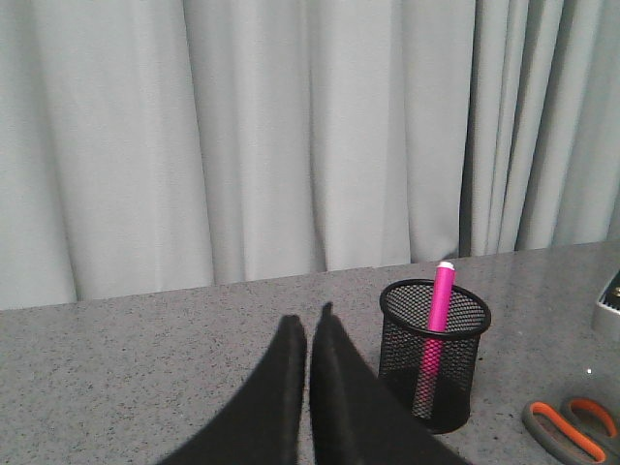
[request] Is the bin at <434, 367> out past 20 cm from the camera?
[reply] yes
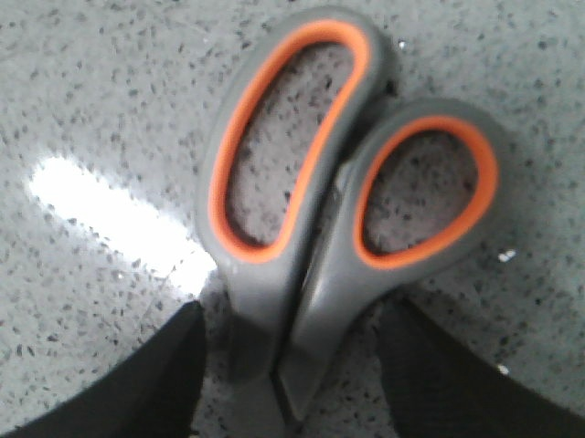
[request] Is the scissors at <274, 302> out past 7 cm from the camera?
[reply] yes
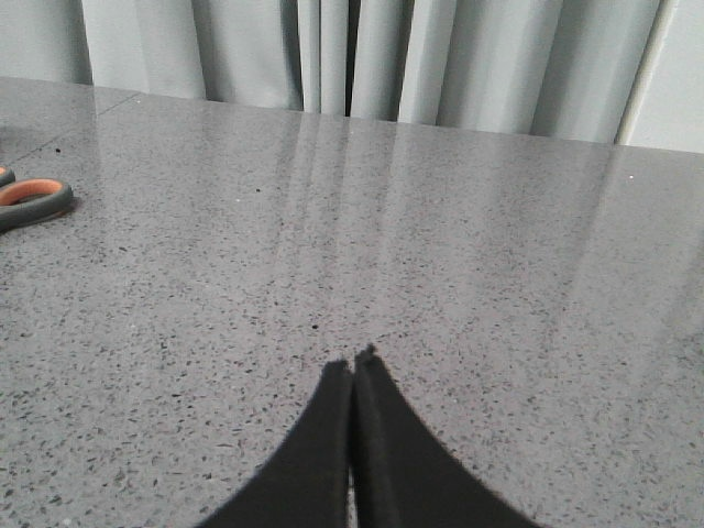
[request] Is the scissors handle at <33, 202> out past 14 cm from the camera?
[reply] yes
